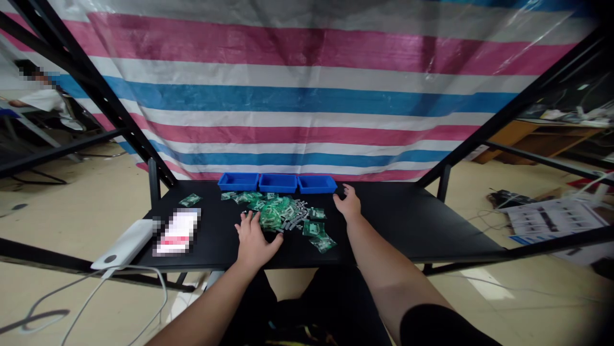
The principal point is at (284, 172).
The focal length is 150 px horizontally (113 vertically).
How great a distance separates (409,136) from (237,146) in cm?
58.8

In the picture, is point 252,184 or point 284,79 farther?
point 252,184

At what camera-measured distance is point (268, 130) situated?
1.532 ft

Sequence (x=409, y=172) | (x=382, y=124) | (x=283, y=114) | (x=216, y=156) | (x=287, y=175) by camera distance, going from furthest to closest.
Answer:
(x=409, y=172), (x=287, y=175), (x=216, y=156), (x=382, y=124), (x=283, y=114)

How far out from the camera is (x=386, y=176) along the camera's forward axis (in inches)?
28.63

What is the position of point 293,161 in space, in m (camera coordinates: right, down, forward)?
(0.035, -0.059, 0.590)

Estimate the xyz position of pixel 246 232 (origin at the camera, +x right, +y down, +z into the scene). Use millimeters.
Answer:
(-99, 208, 392)

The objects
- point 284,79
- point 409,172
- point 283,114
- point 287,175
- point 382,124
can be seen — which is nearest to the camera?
point 284,79

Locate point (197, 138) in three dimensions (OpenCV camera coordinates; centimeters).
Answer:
(-27.3, -14.0, 47.0)

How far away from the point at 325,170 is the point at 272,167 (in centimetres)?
22.5

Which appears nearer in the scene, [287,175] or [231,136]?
[231,136]

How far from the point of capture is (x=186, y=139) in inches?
18.76

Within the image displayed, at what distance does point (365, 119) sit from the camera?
46.7 cm

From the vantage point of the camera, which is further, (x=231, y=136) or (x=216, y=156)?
(x=216, y=156)

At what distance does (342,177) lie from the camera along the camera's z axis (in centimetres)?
67.6

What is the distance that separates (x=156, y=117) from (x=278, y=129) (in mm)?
348

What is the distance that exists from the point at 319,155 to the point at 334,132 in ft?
0.410

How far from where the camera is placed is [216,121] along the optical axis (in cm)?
42.9

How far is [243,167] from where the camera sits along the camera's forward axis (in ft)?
1.999

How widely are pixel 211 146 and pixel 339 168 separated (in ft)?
1.662

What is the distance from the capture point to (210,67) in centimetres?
33.9

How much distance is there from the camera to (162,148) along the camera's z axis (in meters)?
0.608

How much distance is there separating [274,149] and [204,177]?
36.8 cm
